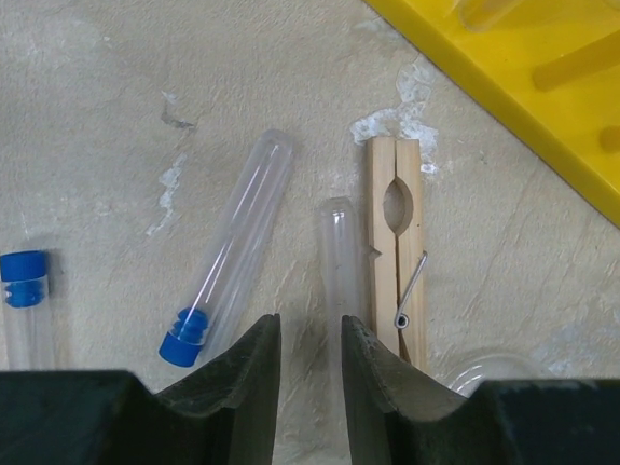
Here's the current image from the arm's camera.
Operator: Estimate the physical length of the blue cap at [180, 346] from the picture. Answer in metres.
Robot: 0.019 meters
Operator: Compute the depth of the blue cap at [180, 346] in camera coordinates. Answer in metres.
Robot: 0.153 meters
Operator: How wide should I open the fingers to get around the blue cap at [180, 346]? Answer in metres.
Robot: 0.011 meters
